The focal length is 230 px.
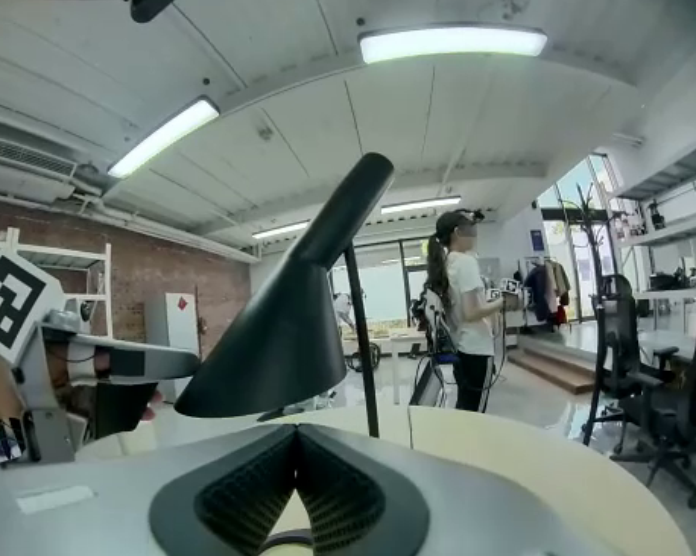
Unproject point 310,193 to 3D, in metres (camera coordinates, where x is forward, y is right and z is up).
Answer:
(3.016, -0.467, 1.135)

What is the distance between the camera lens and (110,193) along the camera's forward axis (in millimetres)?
1540

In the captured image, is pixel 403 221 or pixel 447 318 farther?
pixel 403 221

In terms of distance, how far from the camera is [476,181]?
9.087ft

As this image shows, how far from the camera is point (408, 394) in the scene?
7.803 feet

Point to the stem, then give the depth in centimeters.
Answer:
(365, 363), 22.0 centimeters

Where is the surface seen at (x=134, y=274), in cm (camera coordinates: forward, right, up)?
(208.7, -257.5, 14.6)

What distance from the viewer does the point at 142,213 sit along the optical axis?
237.3 centimetres

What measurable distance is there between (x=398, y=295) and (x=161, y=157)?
4.240 metres

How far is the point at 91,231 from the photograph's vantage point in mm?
1597

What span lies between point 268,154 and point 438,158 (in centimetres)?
186.9

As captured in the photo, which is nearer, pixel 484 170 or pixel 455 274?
pixel 455 274

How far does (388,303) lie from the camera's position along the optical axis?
457.0 cm

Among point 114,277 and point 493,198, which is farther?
point 493,198

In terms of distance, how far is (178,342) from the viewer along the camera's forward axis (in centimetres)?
208.9

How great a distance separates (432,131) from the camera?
83.19 inches

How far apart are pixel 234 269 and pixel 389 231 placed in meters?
3.091

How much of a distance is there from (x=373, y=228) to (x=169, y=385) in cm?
413.5
